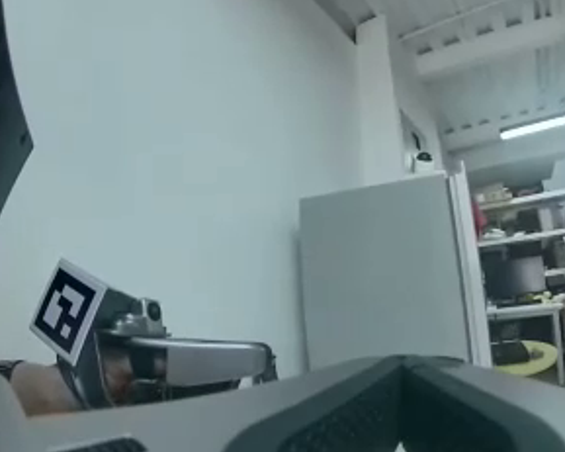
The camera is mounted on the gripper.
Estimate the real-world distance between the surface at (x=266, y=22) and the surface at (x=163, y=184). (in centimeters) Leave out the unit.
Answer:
87.4
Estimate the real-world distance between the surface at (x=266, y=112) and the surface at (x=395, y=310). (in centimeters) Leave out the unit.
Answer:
85.4
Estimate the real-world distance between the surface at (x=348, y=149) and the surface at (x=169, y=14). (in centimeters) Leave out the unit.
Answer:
101.2
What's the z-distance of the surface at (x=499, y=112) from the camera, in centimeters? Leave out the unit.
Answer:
254.2
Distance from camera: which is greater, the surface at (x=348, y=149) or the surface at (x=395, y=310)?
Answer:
surface at (x=348, y=149)
